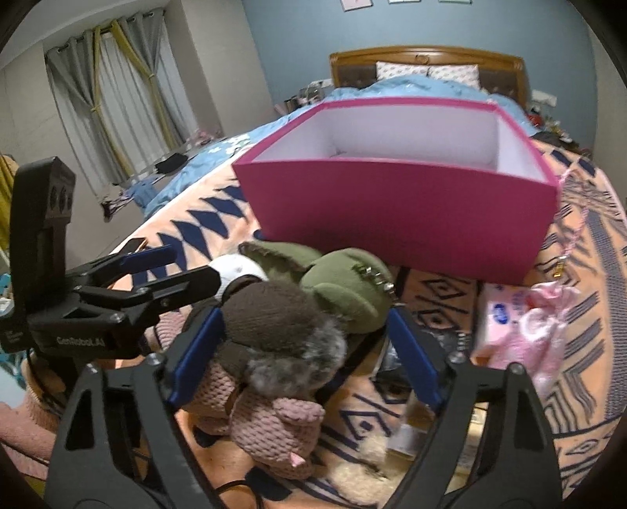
- How big is the depth gap between the spot at pixel <340, 61> and the spot at pixel <401, 134>? Reply in plain English.
- Depth difference is 1.427 m.
- How far is the spot at pixel <401, 134> from the spot at pixel <340, 61>? Reply in plain English.
- Estimated: 2.116 m.
- how far away is the spot at pixel <240, 338> from the camera in this shot
Reply in plain English.
- The spot at pixel <240, 338> sits about 0.104 m away.
- what's the real distance the spot at pixel <240, 338> to the spot at pixel <171, 155>
Reply in plain English.
- Just about 2.459 m.
- Judging from the image, how far is the spot at pixel <155, 132> from the spot at pixel <334, 430>? Reply in plain English.
- It's about 2.699 m.
- please estimate depth for the spot at pixel <468, 123>
Reply in plain English.
- It's roughly 0.248 m from the lens.
